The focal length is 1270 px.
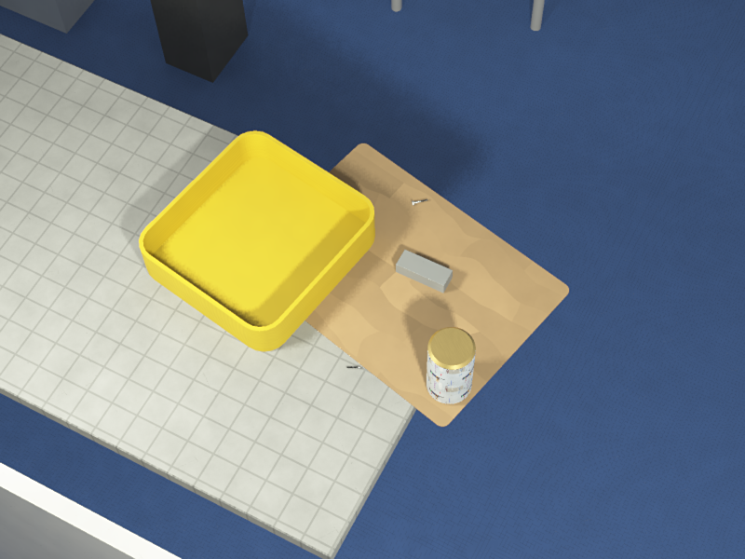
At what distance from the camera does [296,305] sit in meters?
1.855

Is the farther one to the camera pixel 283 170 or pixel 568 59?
pixel 568 59

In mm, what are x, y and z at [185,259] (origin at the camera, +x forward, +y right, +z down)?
(1970, -289, -31)

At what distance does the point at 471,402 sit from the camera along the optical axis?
2.874 m

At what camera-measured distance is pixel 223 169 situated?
79.29 inches

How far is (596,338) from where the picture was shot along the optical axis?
294.9cm

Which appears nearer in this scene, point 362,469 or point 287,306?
point 362,469

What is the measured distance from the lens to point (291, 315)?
1862mm

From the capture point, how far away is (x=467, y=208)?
3.136 m

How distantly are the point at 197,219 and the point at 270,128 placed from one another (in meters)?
1.297

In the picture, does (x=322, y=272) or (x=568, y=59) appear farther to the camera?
(x=568, y=59)

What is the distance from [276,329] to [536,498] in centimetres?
111.3

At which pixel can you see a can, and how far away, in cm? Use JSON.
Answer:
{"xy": [450, 365], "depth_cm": 173.8}

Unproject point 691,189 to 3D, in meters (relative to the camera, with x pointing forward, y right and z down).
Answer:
(3.151, 0.788, -0.222)

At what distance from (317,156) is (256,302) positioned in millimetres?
1338

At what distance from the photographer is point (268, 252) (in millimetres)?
1974

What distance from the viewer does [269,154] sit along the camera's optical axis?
2044 mm

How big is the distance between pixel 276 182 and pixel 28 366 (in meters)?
0.480
